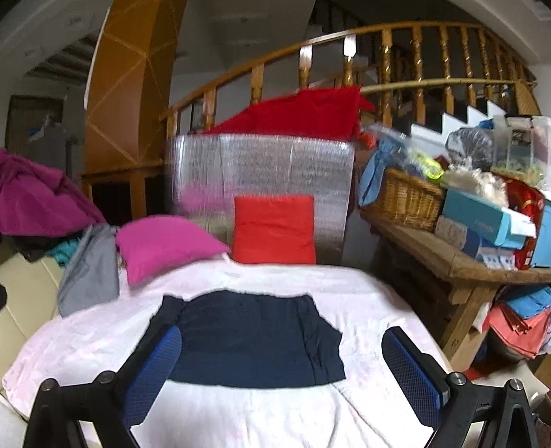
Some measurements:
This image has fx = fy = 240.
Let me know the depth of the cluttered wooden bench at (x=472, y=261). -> Estimated at 55.5 cm.
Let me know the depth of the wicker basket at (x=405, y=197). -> Estimated at 81.9 cm.
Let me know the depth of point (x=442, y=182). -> Estimated at 77.1 cm.
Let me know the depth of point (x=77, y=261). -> Estimated at 66.7 cm.
